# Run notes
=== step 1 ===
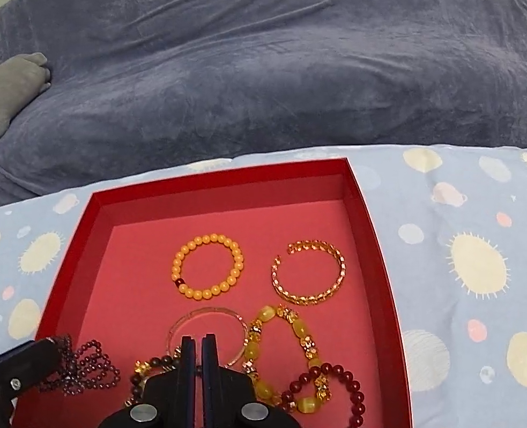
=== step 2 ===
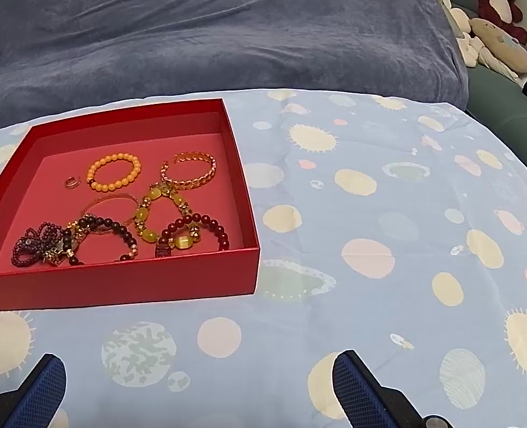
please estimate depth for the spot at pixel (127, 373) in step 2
18.2 centimetres
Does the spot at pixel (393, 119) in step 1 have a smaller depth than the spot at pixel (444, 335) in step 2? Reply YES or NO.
NO
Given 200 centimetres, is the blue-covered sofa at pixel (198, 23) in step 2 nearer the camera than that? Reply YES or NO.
YES
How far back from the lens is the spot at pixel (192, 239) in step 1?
29.7 centimetres
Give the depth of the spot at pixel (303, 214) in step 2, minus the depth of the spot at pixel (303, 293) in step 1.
6.2 centimetres
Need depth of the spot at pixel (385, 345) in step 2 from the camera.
21.3 centimetres
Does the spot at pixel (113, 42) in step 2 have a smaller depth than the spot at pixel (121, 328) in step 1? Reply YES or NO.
NO
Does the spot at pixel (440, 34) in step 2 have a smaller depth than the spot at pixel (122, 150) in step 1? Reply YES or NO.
NO
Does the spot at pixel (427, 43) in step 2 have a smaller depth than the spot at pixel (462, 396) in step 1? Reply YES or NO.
NO
